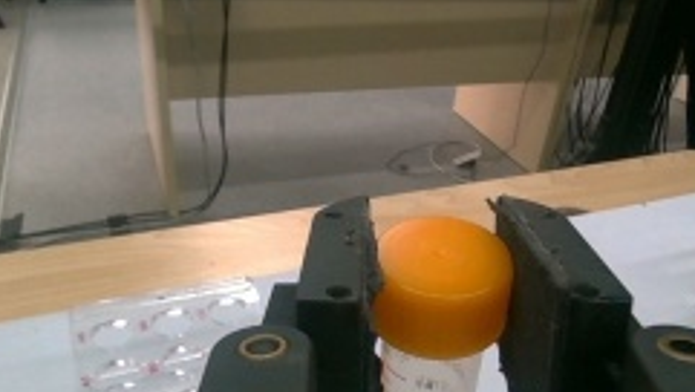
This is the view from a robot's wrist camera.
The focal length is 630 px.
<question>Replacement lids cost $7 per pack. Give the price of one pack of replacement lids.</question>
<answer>$7 per pack</answer>
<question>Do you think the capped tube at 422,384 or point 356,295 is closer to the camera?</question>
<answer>Point 356,295.</answer>
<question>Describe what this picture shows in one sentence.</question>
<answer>A dark two-jawed gripper is positioned around a container with an orange cap above a table, with a clear plastic tray to the left and a desk and cables in the background.</answer>
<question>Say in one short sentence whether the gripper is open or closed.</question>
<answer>The gripper is partly open, with its jaws on either side of an object.</answer>
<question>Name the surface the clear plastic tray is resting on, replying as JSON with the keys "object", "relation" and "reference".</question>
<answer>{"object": "clear plastic tray", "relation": "on", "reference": "white surface"}</answer>
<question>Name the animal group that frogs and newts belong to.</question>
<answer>Amphibians</answer>
